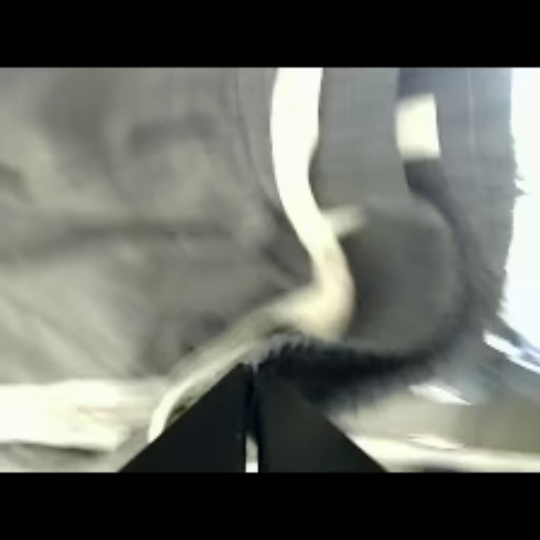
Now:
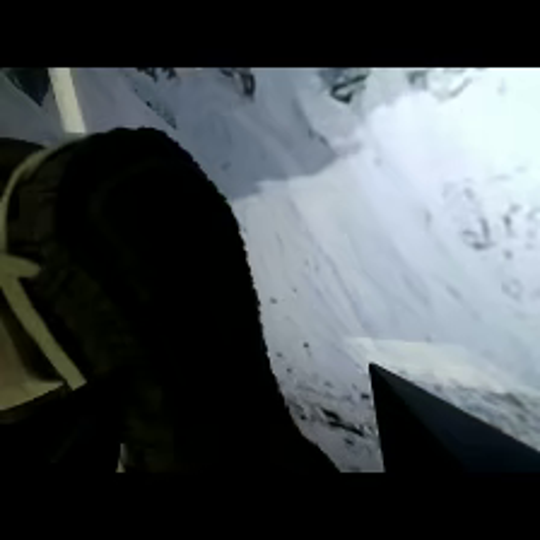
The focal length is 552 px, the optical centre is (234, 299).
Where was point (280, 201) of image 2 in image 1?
out of view
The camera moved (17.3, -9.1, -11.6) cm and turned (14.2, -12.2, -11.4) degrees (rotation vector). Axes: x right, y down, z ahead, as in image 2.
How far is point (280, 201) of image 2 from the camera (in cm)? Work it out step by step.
Match in image 1: out of view, so can't triangulate
Depth: about 20.1 cm
